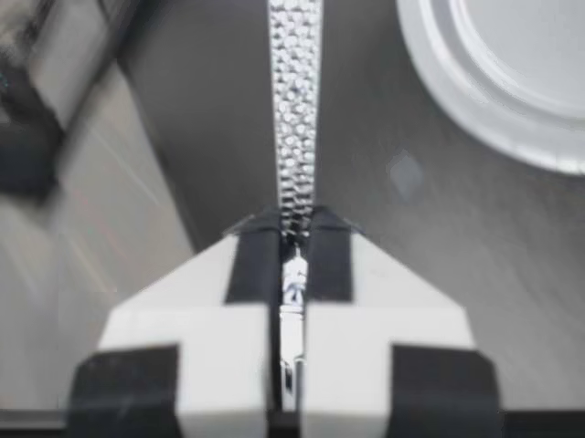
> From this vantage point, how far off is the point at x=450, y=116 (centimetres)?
I'd estimate 33.3 centimetres.
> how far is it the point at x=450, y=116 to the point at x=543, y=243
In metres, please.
The distance is about 0.090 metres.
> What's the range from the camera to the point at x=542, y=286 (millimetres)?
Estimated at 292 millimetres.
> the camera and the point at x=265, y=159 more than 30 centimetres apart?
yes
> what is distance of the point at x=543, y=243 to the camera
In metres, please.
The camera is 0.293 metres from the point at x=543, y=243.
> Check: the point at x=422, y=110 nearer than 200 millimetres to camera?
no
